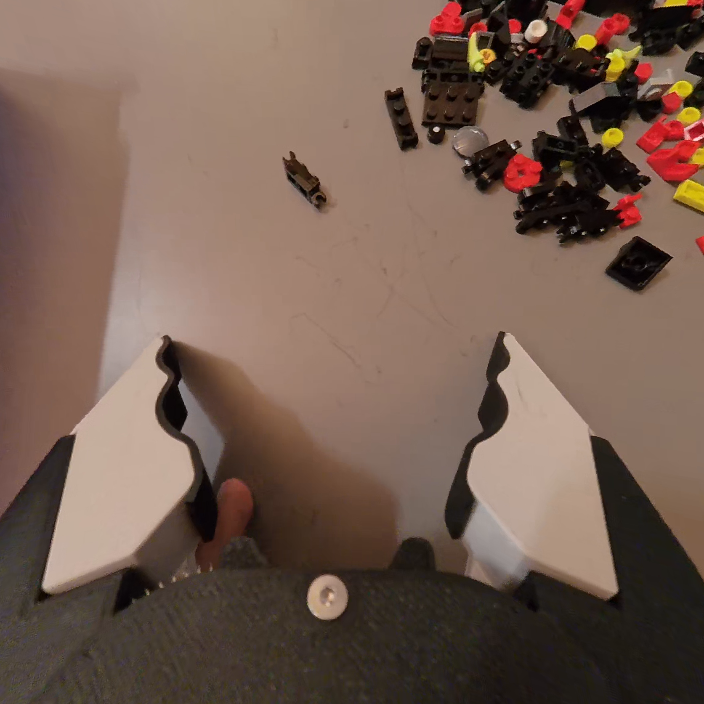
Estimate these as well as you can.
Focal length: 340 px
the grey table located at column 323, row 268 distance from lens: 15.0 cm
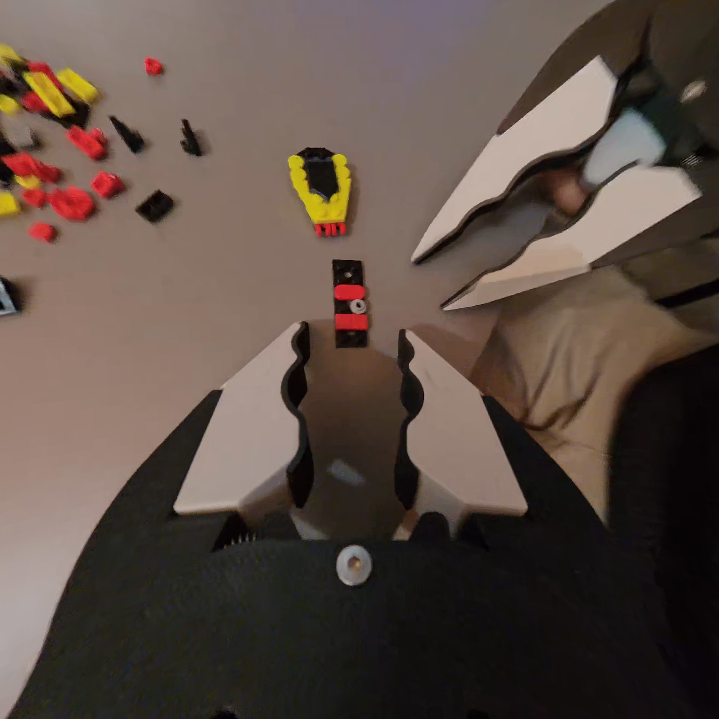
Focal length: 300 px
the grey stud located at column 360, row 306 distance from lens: 15.7 cm
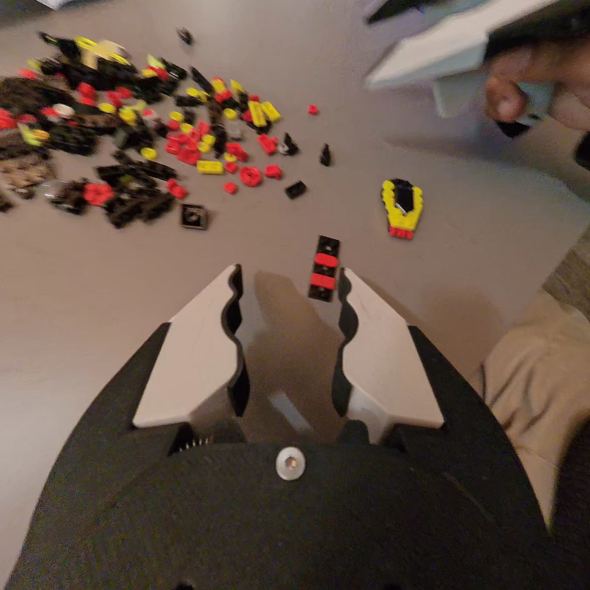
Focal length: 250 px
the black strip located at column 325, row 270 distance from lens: 17.4 cm
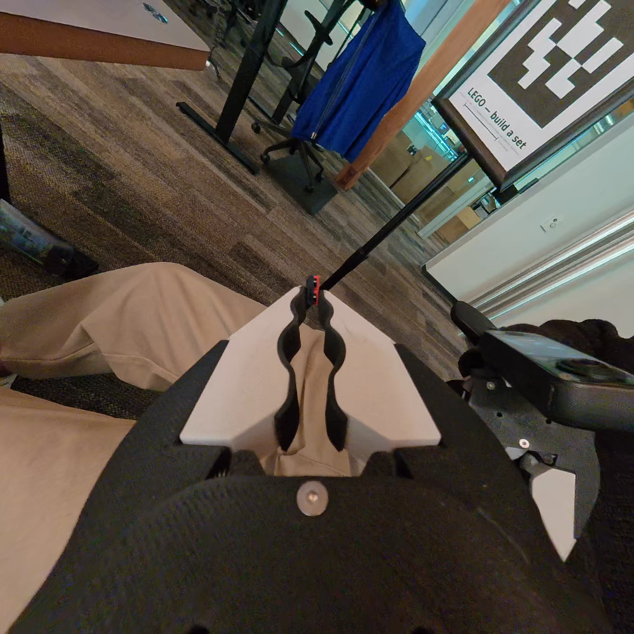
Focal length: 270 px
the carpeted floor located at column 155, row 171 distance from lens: 121.7 cm
